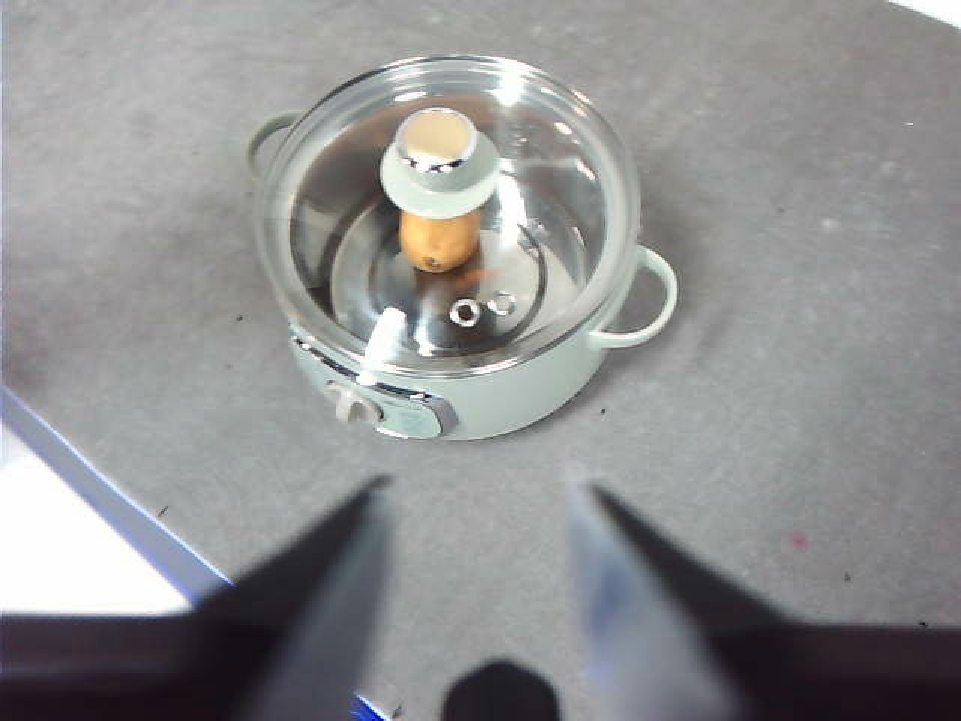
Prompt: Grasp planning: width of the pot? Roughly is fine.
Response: About 23 cm, judging by the image.

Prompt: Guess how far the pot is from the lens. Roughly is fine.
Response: I'd estimate 41 cm.

